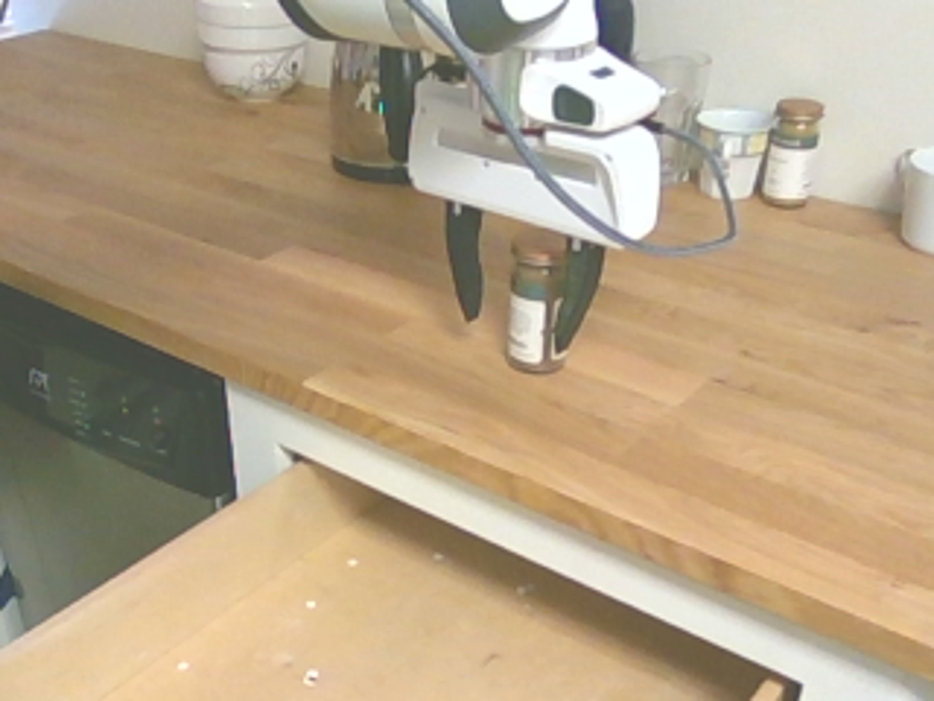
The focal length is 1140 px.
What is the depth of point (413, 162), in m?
0.860
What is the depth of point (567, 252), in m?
0.802
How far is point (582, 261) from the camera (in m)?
0.796
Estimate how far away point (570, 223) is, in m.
0.782
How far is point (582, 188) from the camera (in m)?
0.763
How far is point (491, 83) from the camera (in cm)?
74.8
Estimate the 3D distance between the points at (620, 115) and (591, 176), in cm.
5.1
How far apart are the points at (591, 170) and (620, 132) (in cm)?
3.4
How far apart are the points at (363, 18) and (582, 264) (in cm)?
22.9
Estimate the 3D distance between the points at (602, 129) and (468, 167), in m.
0.131
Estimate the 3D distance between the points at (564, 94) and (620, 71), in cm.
5.1
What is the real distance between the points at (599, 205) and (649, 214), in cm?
3.4
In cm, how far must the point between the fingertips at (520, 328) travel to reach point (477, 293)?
4.5
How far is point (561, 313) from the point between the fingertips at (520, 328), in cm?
5.5
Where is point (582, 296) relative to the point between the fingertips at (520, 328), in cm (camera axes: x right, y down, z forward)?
3.7, -1.8, -5.7
